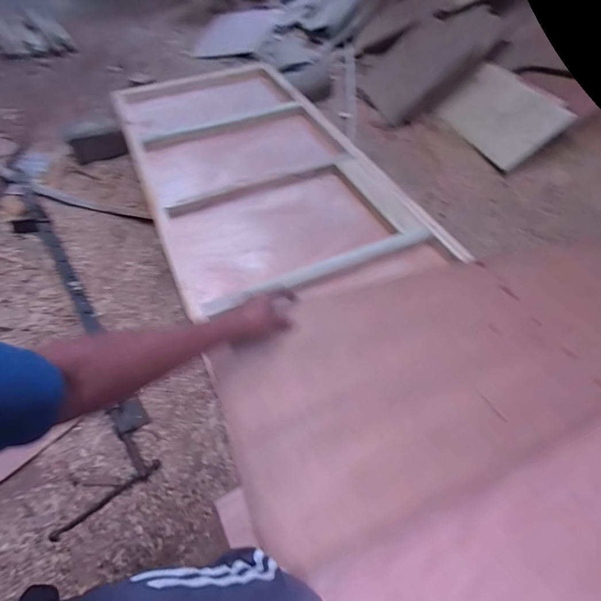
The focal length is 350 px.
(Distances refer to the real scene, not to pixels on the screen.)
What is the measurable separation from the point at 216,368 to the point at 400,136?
1373 millimetres

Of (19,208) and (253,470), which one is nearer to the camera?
(253,470)

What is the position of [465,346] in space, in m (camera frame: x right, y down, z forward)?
(0.329, 0.091, 0.688)

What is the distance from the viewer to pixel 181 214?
1.003m

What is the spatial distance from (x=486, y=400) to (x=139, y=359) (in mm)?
577

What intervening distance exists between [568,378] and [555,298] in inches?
11.11

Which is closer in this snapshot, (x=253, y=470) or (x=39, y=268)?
(x=253, y=470)

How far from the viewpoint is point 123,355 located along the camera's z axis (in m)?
0.387

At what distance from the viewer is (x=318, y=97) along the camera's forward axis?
1.618 meters

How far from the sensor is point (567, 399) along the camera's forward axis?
0.632 m

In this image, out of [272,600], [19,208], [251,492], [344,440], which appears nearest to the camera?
[272,600]

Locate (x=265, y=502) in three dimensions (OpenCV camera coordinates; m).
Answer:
(-0.049, 0.283, 0.484)

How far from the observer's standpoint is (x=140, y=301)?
101.0 cm

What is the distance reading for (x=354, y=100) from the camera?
166.7cm

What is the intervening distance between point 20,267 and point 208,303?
0.677 metres

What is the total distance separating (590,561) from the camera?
0.499 meters

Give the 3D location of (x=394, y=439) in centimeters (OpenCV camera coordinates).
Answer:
(15.1, 22.4, 55.4)

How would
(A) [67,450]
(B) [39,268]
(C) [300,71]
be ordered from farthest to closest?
(C) [300,71] > (B) [39,268] > (A) [67,450]

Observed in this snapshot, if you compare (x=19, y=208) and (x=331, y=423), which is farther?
(x=19, y=208)

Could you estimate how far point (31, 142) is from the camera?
144.1cm

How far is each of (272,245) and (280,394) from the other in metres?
0.470

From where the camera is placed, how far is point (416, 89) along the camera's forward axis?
5.192ft

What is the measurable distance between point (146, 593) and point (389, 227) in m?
0.919
